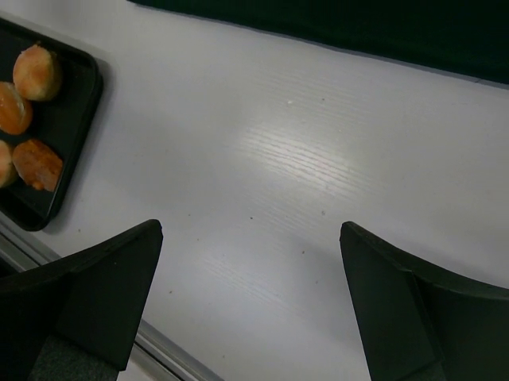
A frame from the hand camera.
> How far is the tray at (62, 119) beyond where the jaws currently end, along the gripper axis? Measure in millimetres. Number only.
254
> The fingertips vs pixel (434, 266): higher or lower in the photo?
Higher
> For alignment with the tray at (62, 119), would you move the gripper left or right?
left
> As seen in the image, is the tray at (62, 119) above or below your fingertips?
Above
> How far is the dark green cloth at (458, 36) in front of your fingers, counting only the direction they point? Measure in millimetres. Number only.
163
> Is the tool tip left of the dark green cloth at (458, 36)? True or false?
True
